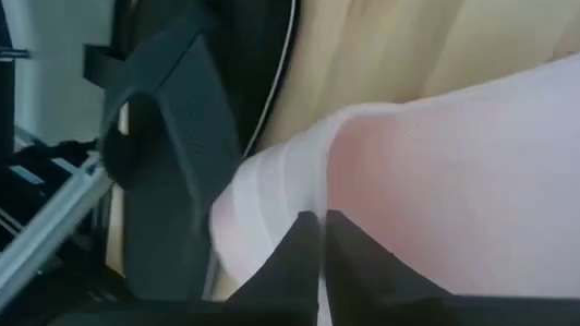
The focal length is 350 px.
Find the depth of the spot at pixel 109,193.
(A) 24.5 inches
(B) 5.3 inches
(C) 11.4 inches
(C) 11.4 inches
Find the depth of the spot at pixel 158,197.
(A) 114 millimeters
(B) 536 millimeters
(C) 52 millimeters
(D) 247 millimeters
(D) 247 millimeters
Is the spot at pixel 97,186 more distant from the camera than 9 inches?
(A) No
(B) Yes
(B) Yes
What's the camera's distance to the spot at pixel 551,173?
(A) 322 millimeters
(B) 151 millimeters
(B) 151 millimeters
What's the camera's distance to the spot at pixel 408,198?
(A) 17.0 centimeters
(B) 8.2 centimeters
(A) 17.0 centimeters
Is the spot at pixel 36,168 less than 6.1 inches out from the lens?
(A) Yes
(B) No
(B) No
